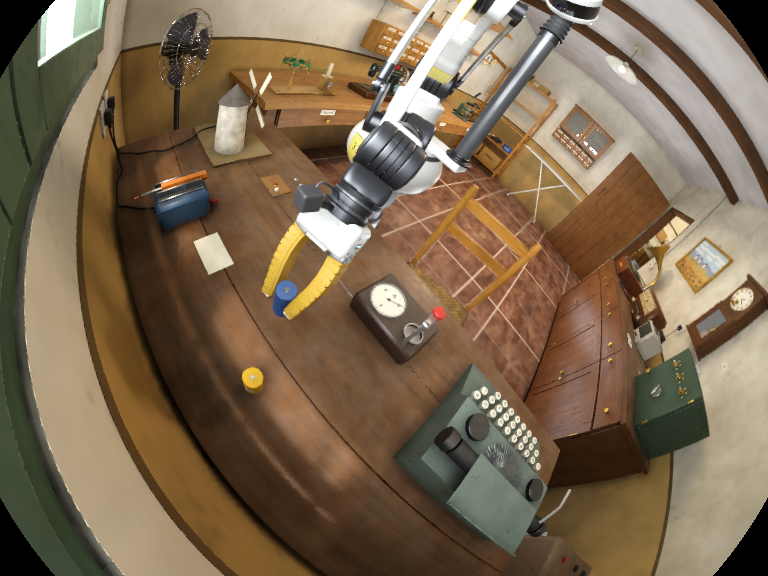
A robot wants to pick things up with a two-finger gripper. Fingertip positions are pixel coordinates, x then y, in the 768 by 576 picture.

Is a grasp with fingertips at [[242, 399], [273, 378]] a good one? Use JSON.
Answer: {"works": true}

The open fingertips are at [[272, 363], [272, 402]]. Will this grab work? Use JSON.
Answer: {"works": false, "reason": "slips"}

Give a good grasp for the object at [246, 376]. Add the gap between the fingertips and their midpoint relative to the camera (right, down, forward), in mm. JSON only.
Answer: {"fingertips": [[237, 383], [269, 380]], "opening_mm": 52, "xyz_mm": [-206, 148, 363]}

